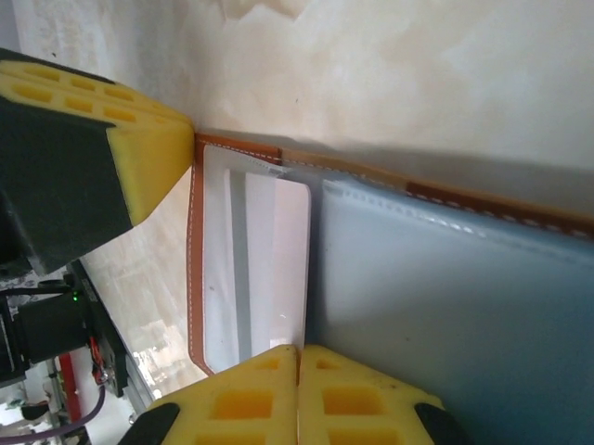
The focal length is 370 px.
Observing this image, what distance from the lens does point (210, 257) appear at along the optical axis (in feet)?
0.502

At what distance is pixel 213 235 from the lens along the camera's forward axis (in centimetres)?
14.7

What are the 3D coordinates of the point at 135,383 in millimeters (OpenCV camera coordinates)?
(-147, 143, 329)

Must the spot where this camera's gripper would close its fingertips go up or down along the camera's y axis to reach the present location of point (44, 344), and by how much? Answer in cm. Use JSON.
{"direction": "down", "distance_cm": 8.2}

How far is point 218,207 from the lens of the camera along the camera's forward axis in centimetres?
13.9

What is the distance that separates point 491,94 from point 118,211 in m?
0.110

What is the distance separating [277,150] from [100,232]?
0.215ft

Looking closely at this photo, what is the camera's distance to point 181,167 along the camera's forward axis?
136 millimetres

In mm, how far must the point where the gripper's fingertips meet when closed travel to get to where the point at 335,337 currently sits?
12

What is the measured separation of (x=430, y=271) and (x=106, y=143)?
9.4 centimetres

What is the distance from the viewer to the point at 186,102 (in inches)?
5.76

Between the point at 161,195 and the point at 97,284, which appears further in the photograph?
the point at 97,284

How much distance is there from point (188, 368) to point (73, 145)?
147 mm

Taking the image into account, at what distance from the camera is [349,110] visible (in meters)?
0.085

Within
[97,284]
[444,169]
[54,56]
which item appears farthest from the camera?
[97,284]

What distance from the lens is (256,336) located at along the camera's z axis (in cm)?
13.1

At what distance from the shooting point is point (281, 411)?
0.203 feet

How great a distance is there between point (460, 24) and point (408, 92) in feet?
0.047

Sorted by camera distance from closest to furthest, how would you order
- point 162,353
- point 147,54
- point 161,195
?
point 161,195
point 147,54
point 162,353

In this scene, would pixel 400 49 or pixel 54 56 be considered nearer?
pixel 400 49

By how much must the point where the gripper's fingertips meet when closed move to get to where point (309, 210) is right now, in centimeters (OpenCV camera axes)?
(0.3, -3.9, 0.1)

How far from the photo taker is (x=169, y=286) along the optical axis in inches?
8.03

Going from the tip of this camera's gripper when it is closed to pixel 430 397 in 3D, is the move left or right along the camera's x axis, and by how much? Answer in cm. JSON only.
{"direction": "right", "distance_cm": 2.3}

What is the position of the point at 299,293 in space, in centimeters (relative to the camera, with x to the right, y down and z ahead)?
(0.1, 1.8, 9.9)

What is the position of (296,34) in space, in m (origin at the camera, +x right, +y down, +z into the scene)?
(0.000, -0.049, 0.093)

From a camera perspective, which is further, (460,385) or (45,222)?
(45,222)
